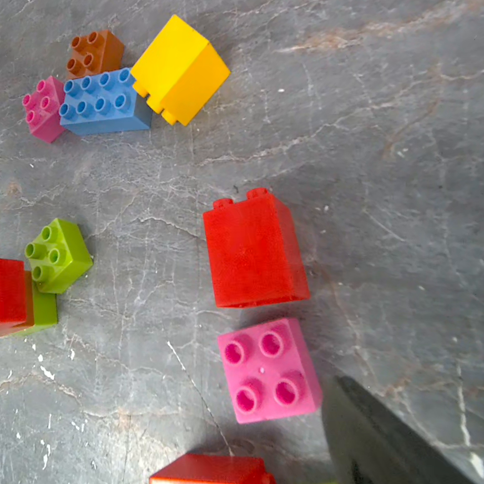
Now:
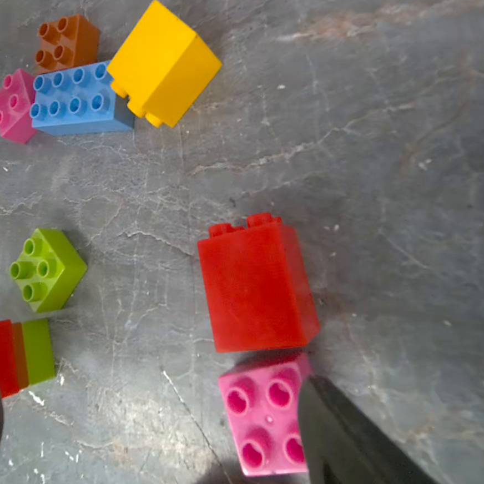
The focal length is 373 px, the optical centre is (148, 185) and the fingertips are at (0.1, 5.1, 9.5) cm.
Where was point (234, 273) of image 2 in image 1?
[233, 239]
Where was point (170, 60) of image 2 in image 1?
[186, 62]
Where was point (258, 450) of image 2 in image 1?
[251, 397]
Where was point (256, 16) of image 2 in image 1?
[261, 32]
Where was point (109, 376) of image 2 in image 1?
[117, 349]
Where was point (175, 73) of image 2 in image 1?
[189, 74]
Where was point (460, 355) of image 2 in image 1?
[432, 315]
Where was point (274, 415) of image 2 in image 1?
[266, 364]
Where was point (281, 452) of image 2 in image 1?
[272, 397]
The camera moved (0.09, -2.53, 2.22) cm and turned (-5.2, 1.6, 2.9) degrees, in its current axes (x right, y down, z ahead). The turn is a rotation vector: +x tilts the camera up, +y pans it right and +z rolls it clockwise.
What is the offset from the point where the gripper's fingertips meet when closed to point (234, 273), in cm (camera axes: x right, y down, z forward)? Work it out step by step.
Match in image 1: (233, 239)
Lens distortion: small
Without the rotation = (233, 239) rotated by (5.2, -1.6, -2.9) degrees = (223, 201)
Shift in y = 201 - 273 = -72 px
Pixels from centre = 201 - 185 = 16 px
Depth = (focal length * move down - pixels from centre * move ahead) / shift = (373 * (-2.53) - 16 * 2.22) / (-72) = (-943.69 - 35.52) / (-72) = -979.21 / (-72) = 13.6 cm
Right of the camera ~ 3.1 cm
Down from the camera ~ 3.0 cm
Offset = (right, down, depth) - fingertips = (3.1, 3.0, 13.6) - (0.1, 5.1, 9.5) = (3.0, -2.1, 4.1) cm
Between the fingers? no
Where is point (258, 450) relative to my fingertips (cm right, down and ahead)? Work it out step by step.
Match in image 1: (251, 397)
Lens distortion: small
Without the rotation = (251, 397) rotated by (5.2, -1.6, -2.9) degrees = (245, 348)
Shift in y = 348 - 450 = -102 px
Pixels from centre = 348 - 185 = 163 px
Depth = (focal length * move down - pixels from centre * move ahead) / shift = (373 * (-2.53) - 163 * 2.22) / (-102) = (-943.69 - 361.86) / (-102) = -1305.55 / (-102) = 12.8 cm
Right of the camera ~ 3.8 cm
Down from the camera ~ 8.5 cm
Offset = (right, down, depth) - fingertips = (3.8, 8.5, 12.8) - (0.1, 5.1, 9.5) = (3.7, 3.4, 3.3) cm
Between the fingers? no
